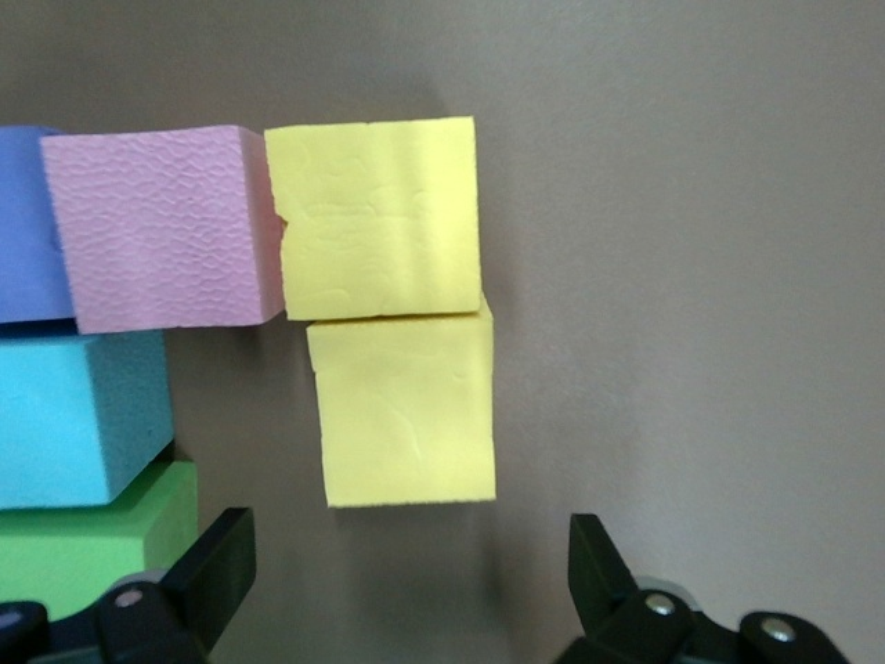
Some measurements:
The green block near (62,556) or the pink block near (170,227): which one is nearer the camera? the pink block
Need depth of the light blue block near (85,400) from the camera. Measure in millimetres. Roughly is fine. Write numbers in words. one hundred seventy-eight millimetres
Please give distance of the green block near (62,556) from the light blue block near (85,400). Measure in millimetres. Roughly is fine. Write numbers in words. sixty-three millimetres
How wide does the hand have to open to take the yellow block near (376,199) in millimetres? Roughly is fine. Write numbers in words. fifty-eight millimetres
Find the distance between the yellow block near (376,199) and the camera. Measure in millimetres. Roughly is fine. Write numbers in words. one hundred sixty-two millimetres
